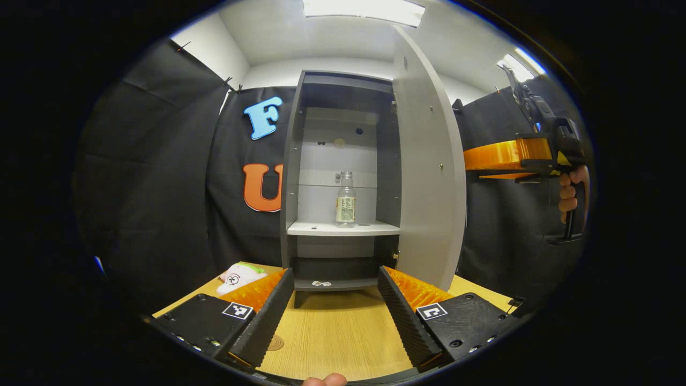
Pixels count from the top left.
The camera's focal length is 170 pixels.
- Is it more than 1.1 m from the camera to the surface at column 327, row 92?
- no
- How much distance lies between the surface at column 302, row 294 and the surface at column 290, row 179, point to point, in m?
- 0.487 m
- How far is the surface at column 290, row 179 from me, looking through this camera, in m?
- 0.484 m
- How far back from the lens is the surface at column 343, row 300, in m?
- 0.512 m
